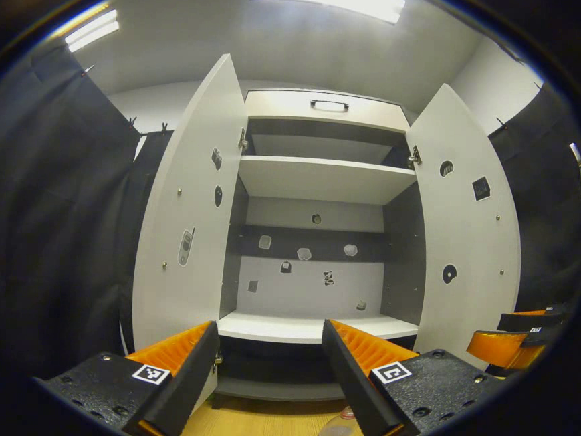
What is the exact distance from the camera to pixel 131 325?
2.178 feet

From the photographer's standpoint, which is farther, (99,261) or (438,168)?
(99,261)

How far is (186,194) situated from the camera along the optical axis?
249mm

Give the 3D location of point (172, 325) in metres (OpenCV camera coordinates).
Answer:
(-0.142, 0.152, 0.204)

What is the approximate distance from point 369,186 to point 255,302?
1.786 feet

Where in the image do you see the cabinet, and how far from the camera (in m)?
(313,290), 0.660 m

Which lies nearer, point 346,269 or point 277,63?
point 346,269

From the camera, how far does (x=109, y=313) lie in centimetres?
57.1

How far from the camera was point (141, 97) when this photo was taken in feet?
4.79

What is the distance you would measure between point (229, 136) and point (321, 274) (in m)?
0.54

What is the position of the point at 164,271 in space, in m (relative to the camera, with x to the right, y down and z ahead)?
(-0.138, 0.067, 0.200)

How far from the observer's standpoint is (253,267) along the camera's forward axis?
67.5 cm

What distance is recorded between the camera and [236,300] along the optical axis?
63.5cm

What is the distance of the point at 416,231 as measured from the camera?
0.50 meters

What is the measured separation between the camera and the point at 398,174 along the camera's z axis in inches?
19.72

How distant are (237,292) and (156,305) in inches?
19.32

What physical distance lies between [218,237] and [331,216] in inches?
17.90

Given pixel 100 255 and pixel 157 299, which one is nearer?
pixel 157 299
